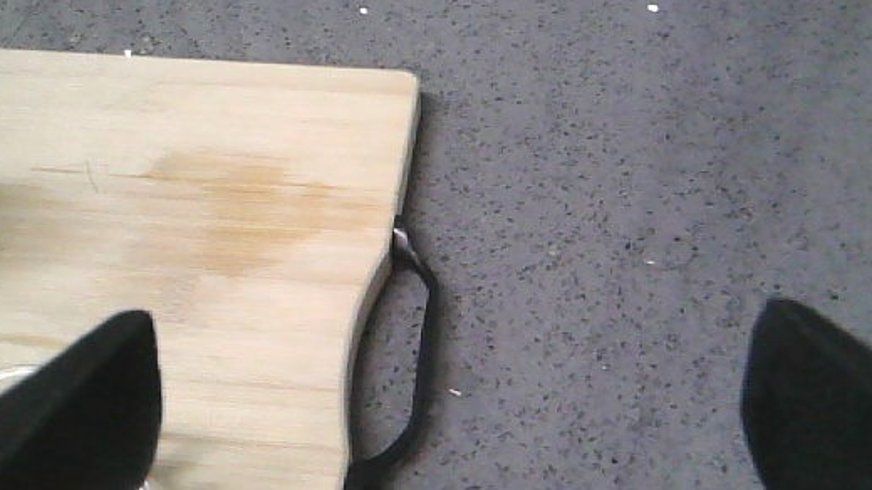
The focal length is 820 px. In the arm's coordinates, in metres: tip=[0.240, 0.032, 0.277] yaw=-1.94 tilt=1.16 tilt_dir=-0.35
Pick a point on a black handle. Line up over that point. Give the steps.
Black handle: at (430, 334)
Where the gripper would land: below the picture
Error right in the picture ≈ -0.020 m
Error up in the picture ≈ 0.103 m
Picture right, in the arm's axes = (cos(yaw), sin(yaw)) = (cos(-1.94), sin(-1.94)) = (-0.361, -0.933)
Picture up, in the arm's axes = (-sin(yaw), cos(yaw)) = (0.933, -0.361)
Move = error right × picture right + error up × picture up = -0.020 × (-0.361, -0.933) + 0.103 × (0.933, -0.361) = (0.103, -0.019) m
New position = tip + move = (0.240, 0.032) + (0.103, -0.019) = (0.343, 0.013) m
Length of the move = √(0.103² + (-0.019)²) = 0.105 m
Lined up already (within 0.02 m)? 0.105 ≥ 0.02, so no
